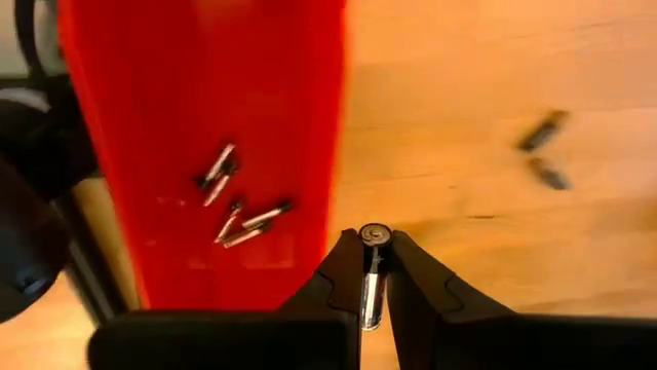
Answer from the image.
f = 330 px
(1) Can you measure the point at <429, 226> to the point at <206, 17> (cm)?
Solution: 24.4
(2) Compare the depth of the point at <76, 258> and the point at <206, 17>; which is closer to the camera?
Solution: point at <206, 17>
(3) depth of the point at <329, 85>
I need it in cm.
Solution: 23.1
